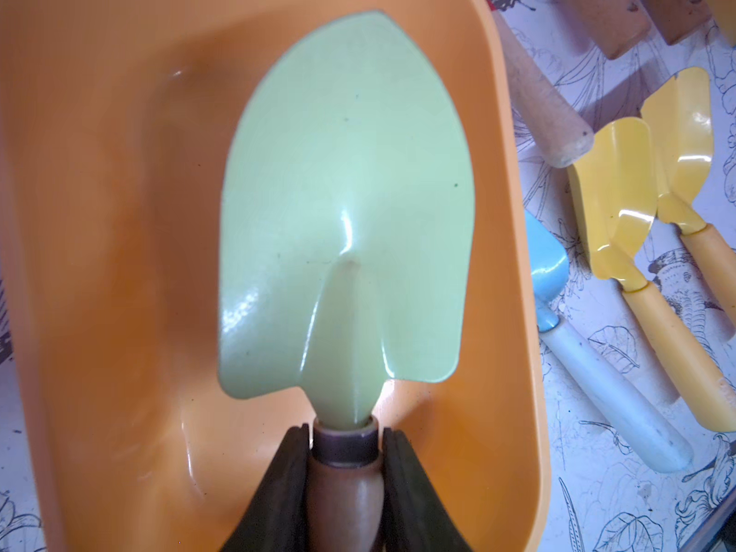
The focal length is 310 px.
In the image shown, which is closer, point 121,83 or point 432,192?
point 432,192

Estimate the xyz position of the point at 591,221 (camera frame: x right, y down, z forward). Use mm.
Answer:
(135, -32, 198)

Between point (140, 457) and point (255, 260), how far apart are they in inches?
4.11

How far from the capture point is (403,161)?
7.6 cm

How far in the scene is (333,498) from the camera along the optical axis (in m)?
0.07

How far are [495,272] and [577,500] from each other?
186mm

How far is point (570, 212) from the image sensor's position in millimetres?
215

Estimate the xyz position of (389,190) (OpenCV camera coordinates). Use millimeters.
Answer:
(5, -20, 76)

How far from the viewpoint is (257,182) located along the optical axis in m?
0.07

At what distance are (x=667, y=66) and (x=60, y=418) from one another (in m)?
0.39

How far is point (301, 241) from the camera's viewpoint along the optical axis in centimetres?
7.2

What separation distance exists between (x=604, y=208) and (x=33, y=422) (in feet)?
0.92

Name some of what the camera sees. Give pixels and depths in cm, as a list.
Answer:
- yellow storage box (87, 239): 10.3 cm
- pale green shovel (346, 191): 7.3 cm

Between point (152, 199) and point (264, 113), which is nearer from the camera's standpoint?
point (264, 113)

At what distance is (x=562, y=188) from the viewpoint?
0.698 ft

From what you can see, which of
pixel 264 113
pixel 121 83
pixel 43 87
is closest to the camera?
pixel 264 113

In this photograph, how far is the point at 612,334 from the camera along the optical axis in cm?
22.7

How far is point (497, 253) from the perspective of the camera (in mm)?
129
